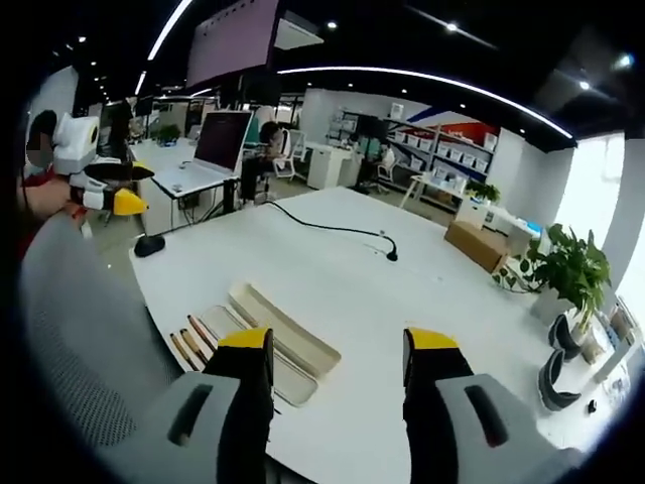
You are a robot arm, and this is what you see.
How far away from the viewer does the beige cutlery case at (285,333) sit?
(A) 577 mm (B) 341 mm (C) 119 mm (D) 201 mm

B

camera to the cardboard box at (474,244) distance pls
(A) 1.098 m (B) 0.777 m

B

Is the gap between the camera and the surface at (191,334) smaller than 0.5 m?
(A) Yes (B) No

A

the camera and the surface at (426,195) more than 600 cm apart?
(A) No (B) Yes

A

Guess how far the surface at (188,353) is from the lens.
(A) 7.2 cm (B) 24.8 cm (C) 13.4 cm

B

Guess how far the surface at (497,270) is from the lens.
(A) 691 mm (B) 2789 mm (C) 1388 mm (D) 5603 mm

A

